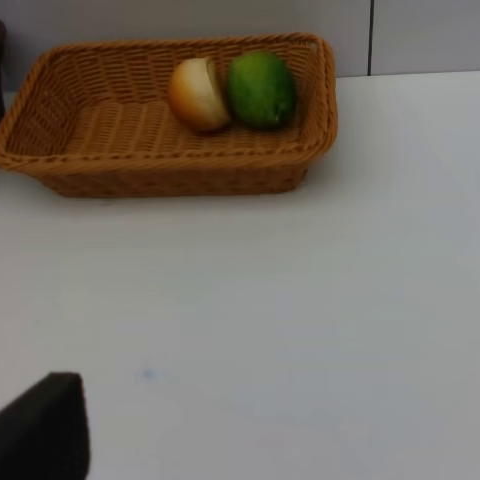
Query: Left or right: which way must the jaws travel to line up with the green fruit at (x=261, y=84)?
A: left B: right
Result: A
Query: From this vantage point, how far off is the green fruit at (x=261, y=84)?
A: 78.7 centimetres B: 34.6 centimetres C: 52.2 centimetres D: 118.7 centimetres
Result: C
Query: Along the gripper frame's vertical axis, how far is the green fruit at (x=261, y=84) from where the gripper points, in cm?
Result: up 0.2 centimetres
